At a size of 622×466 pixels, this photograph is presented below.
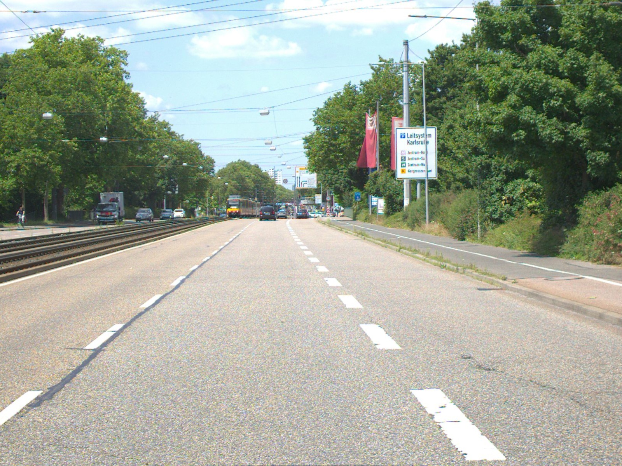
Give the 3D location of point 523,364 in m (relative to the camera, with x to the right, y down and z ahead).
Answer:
(2.04, 1.26, 12.80)

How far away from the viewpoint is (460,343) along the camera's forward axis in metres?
14.6

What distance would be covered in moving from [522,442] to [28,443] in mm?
3189

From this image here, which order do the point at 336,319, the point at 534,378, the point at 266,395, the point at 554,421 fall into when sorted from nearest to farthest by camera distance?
the point at 554,421, the point at 266,395, the point at 534,378, the point at 336,319

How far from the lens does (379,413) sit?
9.76 meters

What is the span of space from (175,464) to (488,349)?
6818mm

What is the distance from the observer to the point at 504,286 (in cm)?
2572

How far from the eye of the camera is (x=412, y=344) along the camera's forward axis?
1444 centimetres

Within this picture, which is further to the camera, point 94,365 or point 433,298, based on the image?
point 433,298

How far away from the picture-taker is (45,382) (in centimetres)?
1136

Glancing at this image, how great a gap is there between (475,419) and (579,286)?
558 inches

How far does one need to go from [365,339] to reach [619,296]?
7.25m

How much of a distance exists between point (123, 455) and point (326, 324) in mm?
8889

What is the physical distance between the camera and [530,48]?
3677 cm

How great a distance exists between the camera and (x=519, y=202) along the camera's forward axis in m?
47.3

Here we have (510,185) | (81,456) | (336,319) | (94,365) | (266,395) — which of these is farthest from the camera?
(510,185)

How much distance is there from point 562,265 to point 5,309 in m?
15.0

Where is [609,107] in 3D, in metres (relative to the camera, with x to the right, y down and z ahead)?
(7.52, -3.14, 33.58)

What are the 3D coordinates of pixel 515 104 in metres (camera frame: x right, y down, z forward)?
(5.23, -3.28, 34.08)

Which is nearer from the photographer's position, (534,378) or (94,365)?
(534,378)

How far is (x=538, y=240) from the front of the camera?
134 ft

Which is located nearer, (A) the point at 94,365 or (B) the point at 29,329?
(A) the point at 94,365

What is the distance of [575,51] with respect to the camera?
3594 cm
